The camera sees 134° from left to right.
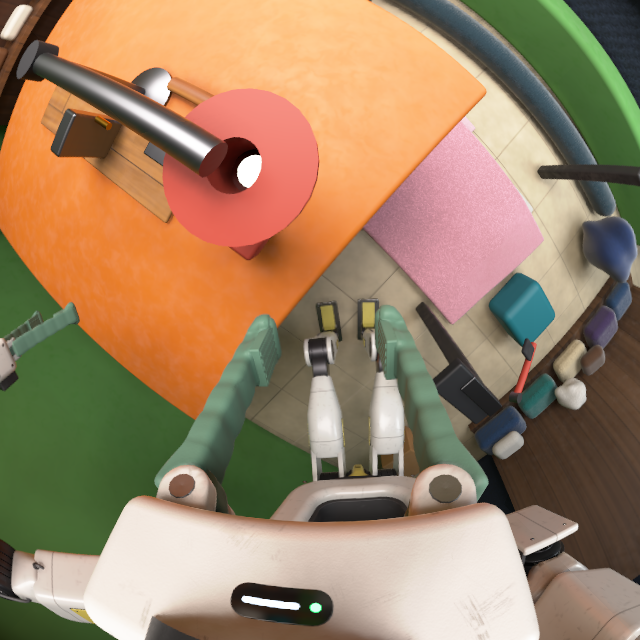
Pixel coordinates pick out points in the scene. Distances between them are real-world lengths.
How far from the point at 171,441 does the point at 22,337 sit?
4.157ft

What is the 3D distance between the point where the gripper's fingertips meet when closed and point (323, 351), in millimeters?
680

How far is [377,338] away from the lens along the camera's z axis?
16.8 centimetres

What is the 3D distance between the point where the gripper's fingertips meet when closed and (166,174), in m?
0.243

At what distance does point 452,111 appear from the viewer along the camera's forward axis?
388mm

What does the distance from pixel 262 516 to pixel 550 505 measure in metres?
1.713

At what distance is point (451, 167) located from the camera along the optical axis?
97.9cm

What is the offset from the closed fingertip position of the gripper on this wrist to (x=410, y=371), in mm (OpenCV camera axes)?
(36, 14, -63)

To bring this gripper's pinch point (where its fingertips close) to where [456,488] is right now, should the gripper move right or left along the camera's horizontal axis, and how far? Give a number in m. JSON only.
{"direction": "right", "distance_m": 0.032}

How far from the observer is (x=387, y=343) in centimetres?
13.5

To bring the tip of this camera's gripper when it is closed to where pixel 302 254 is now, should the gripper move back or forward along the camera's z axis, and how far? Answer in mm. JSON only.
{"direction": "forward", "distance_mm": 363}

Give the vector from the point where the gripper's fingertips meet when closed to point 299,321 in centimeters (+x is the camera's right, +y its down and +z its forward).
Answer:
(-11.0, -0.1, 122.7)

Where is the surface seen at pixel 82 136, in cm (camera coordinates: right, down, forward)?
(-49.2, -38.0, 31.7)

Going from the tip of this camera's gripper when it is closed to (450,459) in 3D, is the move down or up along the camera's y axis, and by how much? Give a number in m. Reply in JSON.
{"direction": "down", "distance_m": 0.033}

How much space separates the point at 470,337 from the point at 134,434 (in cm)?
189.7

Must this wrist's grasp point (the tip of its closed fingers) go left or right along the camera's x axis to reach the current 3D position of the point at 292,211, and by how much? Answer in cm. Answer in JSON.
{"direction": "left", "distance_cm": 3.1}

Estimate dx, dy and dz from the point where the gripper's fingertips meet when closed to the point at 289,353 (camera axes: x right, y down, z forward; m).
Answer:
(-0.172, 0.175, 1.313)

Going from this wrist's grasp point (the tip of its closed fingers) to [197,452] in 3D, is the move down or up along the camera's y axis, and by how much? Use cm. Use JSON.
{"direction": "down", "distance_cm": 3.7}

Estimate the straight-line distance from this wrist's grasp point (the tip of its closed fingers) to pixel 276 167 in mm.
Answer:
169

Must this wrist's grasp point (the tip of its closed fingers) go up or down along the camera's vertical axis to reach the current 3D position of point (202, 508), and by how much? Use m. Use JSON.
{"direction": "down", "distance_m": 0.043}
